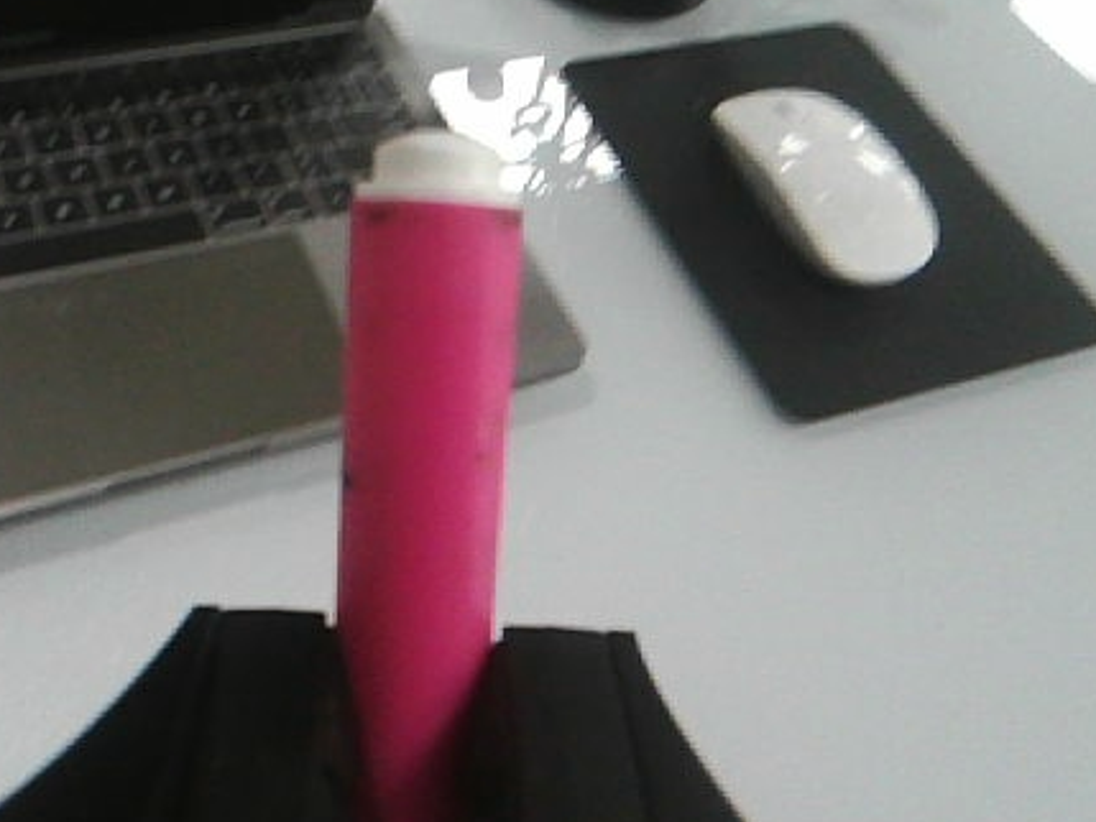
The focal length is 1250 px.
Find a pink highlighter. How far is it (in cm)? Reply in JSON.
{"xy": [433, 297], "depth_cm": 9.8}
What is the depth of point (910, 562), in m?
0.43
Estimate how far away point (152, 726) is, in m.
0.10
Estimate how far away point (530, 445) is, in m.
0.44
